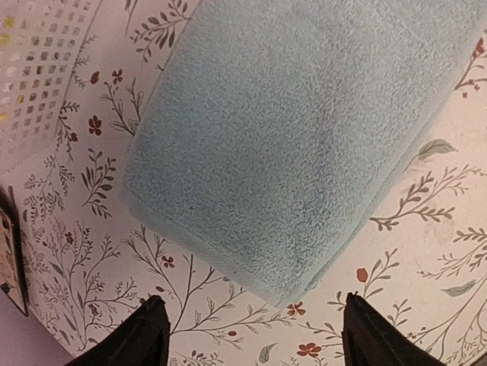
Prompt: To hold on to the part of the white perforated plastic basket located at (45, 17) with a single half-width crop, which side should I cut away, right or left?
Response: right

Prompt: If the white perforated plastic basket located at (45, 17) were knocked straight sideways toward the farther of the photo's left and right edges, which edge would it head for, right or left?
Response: right

